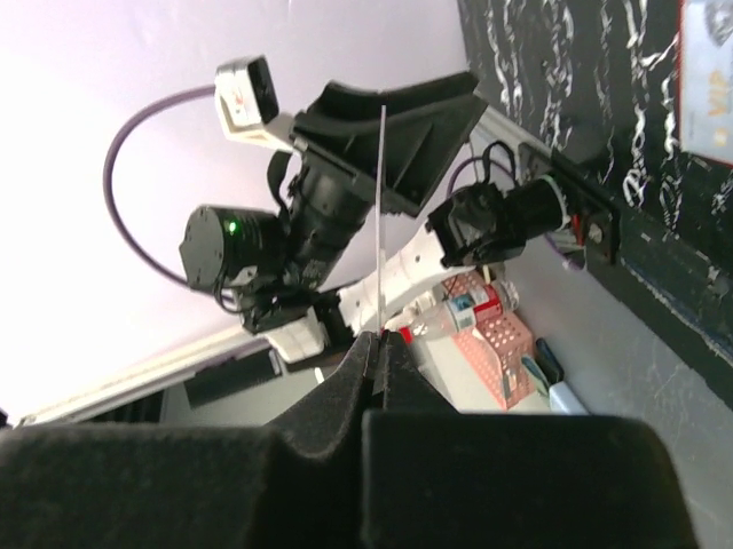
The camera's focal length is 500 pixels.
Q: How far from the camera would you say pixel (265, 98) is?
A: The depth of pixel (265, 98) is 36.1 cm.
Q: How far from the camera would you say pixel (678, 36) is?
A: The depth of pixel (678, 36) is 29.8 cm.
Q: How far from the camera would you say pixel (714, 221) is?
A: The depth of pixel (714, 221) is 32.6 cm.
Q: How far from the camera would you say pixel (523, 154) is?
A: The depth of pixel (523, 154) is 60.2 cm.
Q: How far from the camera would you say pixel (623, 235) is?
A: The depth of pixel (623, 235) is 45.2 cm.
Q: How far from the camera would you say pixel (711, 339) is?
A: The depth of pixel (711, 339) is 37.1 cm.
